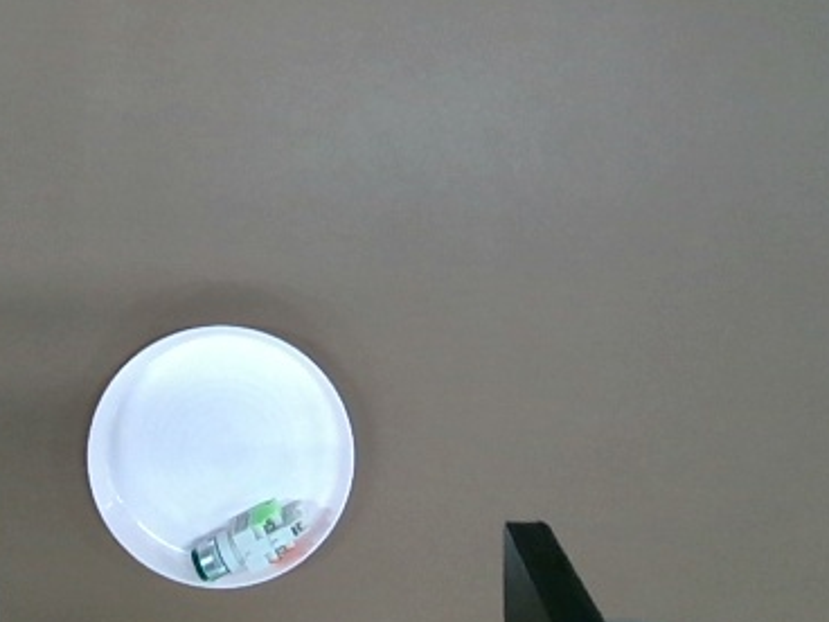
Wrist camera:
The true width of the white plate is 7.3 in.
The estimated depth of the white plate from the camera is 24.3 in.
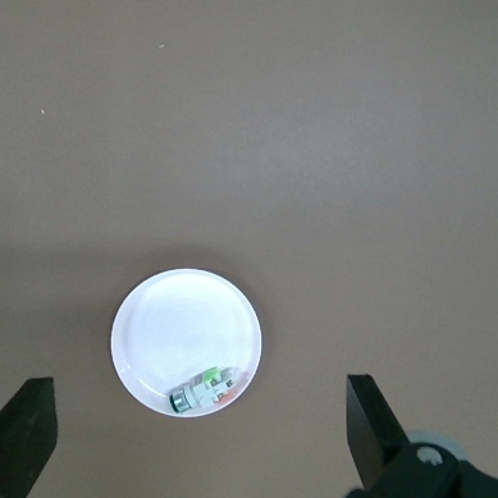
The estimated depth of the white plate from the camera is 24.4 in.
